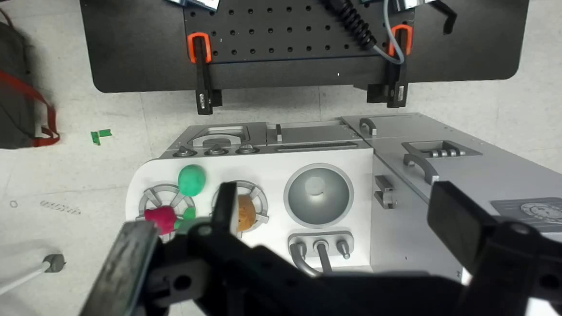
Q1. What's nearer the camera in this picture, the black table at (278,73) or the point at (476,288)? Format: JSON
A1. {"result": "point at (476,288)"}

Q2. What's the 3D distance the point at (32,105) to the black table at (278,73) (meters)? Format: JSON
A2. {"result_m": 0.930}

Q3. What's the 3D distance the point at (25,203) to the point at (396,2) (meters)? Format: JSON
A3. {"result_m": 1.439}

